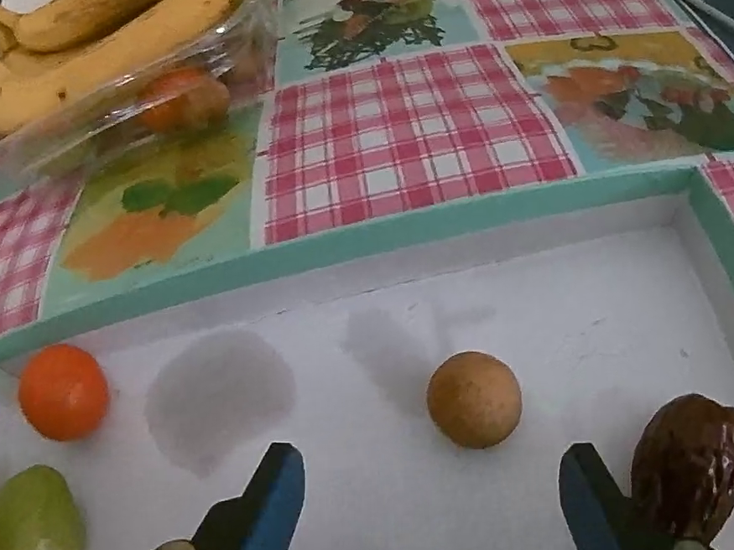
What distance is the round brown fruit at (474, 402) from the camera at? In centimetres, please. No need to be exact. Estimated at 13 cm.
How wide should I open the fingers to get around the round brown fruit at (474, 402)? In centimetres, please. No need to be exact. I'd put it at 3 cm.
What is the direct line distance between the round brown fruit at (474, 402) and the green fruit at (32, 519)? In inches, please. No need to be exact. I get 6 in.
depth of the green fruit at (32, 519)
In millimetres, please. Depth: 120 mm.
